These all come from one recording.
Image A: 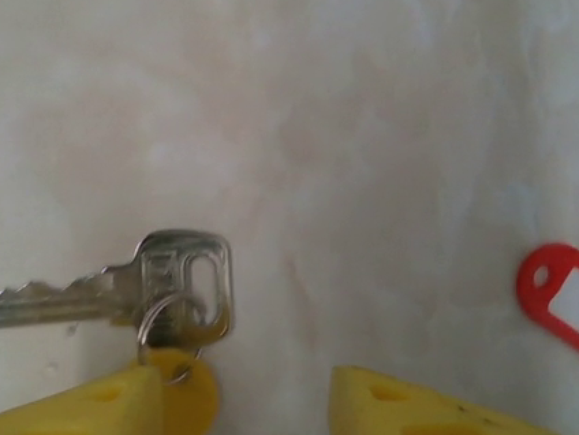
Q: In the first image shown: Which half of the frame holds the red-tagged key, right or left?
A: Right
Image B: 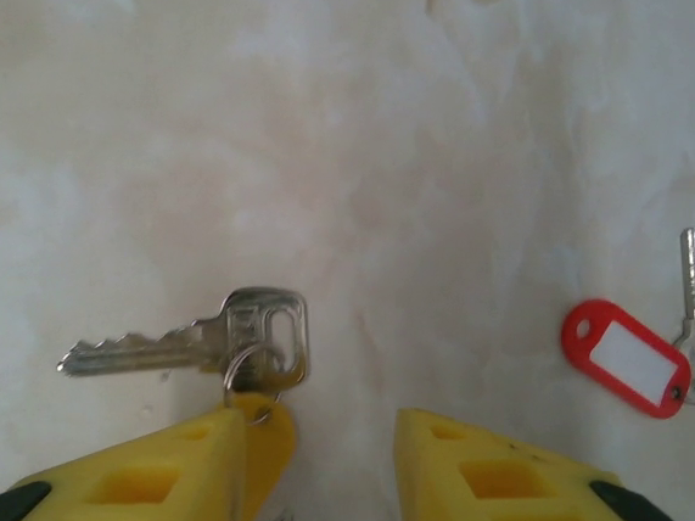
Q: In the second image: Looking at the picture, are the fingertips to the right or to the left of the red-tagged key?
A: Left
